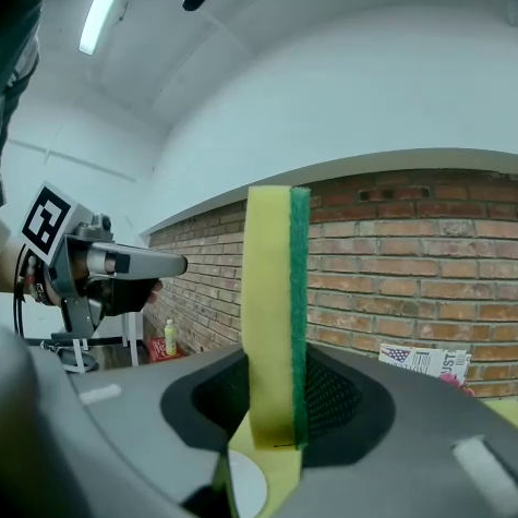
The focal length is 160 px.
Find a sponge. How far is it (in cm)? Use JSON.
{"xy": [276, 235], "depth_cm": 9.7}
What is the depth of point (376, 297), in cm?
44.2
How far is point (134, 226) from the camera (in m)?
1.67
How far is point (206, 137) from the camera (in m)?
0.91
